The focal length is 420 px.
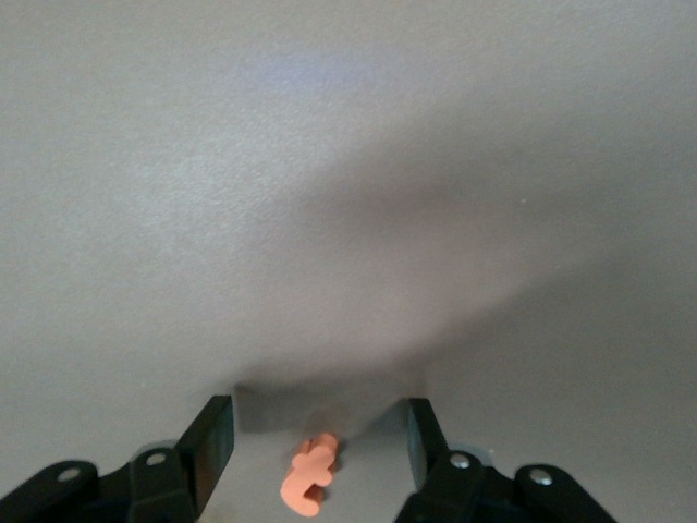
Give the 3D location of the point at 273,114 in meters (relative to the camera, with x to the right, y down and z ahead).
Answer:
(-0.025, -0.049, 0.139)

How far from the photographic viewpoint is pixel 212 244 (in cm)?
14.9

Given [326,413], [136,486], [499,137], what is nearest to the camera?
[136,486]

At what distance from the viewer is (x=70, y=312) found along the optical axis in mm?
158

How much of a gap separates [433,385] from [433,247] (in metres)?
0.050

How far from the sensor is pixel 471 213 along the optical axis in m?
0.140

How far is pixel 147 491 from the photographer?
0.325 feet

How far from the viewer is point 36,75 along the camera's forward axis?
14.2 cm

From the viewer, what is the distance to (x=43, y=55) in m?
0.140

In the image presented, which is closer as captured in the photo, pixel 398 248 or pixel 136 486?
pixel 136 486

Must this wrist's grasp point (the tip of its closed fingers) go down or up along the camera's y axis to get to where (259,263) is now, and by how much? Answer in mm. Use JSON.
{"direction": "up", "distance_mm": 60}

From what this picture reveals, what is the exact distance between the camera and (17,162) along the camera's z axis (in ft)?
0.486

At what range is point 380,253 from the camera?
0.145 meters

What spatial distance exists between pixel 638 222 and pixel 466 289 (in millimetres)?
59

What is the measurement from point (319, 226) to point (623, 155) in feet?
0.329

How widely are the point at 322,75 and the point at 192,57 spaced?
0.044 m

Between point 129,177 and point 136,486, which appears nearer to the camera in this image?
point 136,486

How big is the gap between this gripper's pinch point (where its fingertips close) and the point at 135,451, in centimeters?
7.8

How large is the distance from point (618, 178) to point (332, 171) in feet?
0.302

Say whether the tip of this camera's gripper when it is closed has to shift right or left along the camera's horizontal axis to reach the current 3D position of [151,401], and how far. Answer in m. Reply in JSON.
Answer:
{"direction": "left", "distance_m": 0.067}

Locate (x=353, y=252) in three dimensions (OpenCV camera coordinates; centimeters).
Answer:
(0.1, -0.4, 14.6)

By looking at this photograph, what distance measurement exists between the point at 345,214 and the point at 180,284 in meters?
0.066

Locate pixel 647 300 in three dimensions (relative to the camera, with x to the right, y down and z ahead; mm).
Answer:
(100, 12, 141)

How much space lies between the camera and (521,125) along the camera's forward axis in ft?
0.437

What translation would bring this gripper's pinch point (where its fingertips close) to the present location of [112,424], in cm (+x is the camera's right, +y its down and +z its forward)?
(-8.4, 0.4, 0.2)

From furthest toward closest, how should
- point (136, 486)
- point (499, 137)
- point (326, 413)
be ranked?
point (326, 413) > point (499, 137) > point (136, 486)
